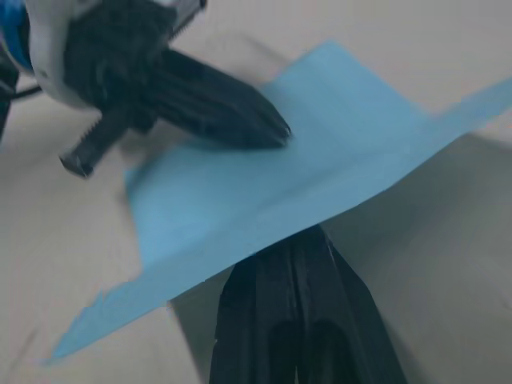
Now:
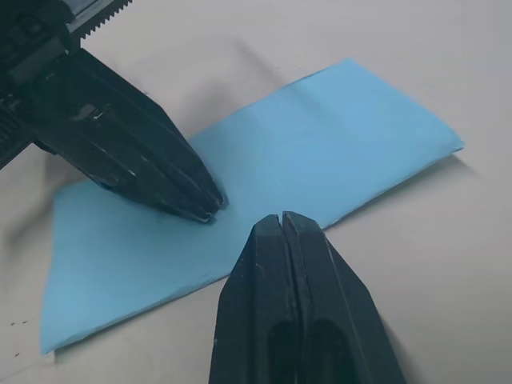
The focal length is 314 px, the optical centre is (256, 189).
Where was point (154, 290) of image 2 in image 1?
[223, 216]
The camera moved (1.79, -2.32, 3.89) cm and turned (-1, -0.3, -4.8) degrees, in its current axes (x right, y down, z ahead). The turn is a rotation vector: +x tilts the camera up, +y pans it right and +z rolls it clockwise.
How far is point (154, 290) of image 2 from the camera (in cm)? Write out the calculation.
Match in image 1: (223, 216)
Lens distortion: small
With the camera's turn undone = (223, 216) rotated by (1, 0.3, 4.8) degrees = (223, 208)
Shift in y = 208 - 290 = -82 px
Pixels from centre = 208 - 189 = 19 px
Depth = (focal length * move down - pixels from centre * move ahead) / shift = (314 * (-2.32) - 19 * 3.89) / (-82) = (-728.48 - 73.91) / (-82) = -802.39 / (-82) = 9.8 cm
